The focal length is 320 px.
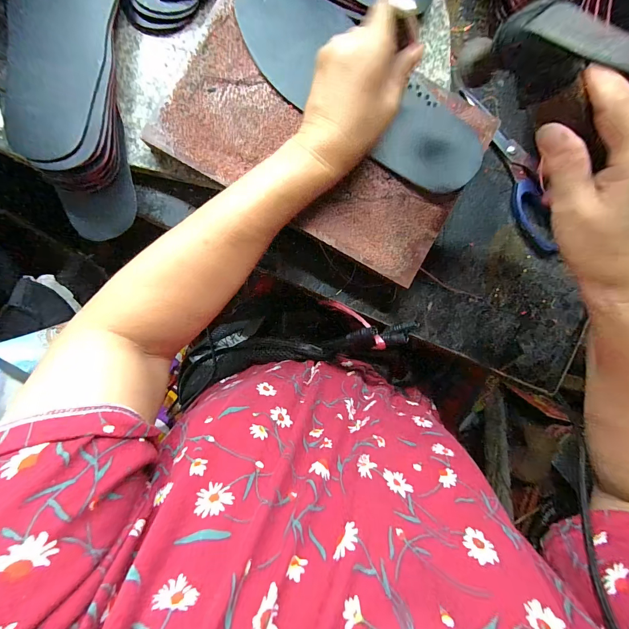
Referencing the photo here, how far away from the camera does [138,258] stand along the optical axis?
0.23m

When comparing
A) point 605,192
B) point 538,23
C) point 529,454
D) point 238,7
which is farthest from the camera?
point 529,454

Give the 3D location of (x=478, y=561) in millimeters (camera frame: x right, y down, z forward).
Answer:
(89, 134, 188)

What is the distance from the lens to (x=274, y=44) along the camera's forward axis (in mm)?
276

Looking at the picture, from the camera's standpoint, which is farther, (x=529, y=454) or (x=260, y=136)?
(x=529, y=454)

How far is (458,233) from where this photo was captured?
1.129 feet

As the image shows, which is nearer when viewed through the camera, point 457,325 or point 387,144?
point 387,144

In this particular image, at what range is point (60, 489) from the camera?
0.460ft

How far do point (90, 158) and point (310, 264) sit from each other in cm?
22.1

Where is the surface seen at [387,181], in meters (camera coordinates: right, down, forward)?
(0.066, -0.123, 0.296)

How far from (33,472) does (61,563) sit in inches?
1.62

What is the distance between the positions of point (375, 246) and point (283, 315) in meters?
0.18

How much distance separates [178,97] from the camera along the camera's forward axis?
277 mm

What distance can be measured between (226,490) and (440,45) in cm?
42.9

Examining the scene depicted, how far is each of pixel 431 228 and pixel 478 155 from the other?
0.242 ft

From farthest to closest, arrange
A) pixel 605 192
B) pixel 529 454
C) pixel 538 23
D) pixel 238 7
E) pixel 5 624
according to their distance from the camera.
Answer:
pixel 529 454 > pixel 238 7 > pixel 605 192 > pixel 538 23 > pixel 5 624

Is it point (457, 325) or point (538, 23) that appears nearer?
point (538, 23)

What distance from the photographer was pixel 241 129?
11.11 inches

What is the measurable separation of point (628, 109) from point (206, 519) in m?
0.31

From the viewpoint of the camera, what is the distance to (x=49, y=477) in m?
0.14

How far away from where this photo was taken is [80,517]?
0.446 feet

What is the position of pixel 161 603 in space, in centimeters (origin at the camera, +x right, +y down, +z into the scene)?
(-6.1, 11.3, 13.0)

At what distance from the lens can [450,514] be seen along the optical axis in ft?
0.70
